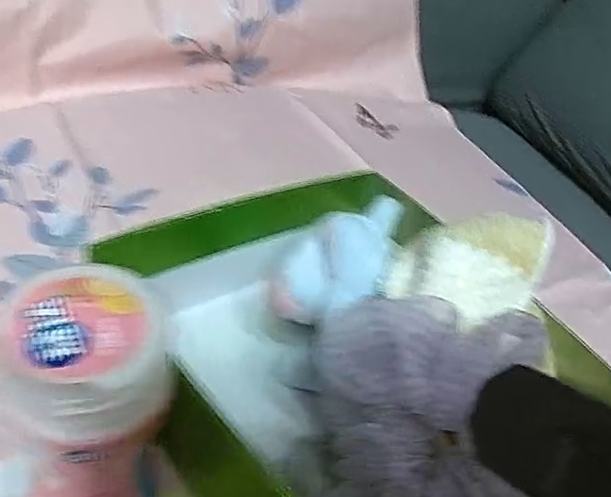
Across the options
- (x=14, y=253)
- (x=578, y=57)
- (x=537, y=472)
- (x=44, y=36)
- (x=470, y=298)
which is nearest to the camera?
(x=537, y=472)

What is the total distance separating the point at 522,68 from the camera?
2.646 feet

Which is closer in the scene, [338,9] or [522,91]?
[338,9]

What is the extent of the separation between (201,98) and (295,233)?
26.7 centimetres

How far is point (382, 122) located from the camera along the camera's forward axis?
0.639 m

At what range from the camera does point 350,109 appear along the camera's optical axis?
24.99 inches

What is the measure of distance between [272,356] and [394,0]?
551 millimetres

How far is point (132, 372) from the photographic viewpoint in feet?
0.550

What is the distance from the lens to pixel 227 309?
338 mm

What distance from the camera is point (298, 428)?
0.284 m

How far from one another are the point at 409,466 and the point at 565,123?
66.7cm

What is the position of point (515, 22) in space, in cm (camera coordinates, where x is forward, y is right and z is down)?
(84.6, 32.5, -38.2)

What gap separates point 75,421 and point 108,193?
266 millimetres

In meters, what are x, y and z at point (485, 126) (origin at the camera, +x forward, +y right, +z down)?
(0.786, 0.249, -0.181)

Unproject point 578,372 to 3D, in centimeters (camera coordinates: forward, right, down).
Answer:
(29.3, 15.3, 6.4)

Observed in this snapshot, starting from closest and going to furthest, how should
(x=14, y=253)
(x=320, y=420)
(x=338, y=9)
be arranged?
(x=320, y=420), (x=14, y=253), (x=338, y=9)

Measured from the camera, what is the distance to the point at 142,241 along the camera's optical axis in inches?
10.86

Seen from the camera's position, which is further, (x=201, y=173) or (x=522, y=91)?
(x=522, y=91)

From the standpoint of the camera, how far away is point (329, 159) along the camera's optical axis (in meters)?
0.523

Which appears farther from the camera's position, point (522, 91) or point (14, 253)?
point (522, 91)

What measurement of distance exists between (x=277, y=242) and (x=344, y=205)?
5.4 cm

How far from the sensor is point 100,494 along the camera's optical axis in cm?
20.2

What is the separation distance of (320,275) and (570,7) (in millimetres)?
773
